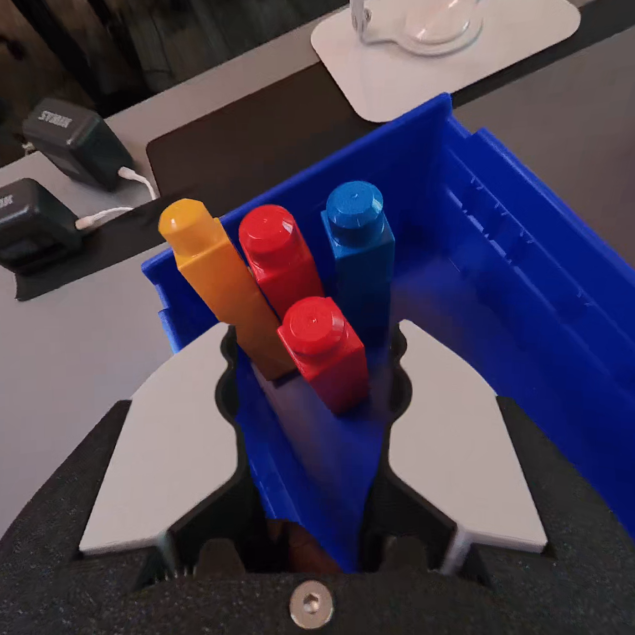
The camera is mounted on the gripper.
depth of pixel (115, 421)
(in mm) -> 82 millimetres.
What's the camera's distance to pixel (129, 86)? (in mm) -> 1581 millimetres.
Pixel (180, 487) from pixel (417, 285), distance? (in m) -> 0.259 metres.
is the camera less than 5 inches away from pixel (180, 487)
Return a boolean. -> True
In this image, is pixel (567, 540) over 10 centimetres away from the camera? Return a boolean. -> False
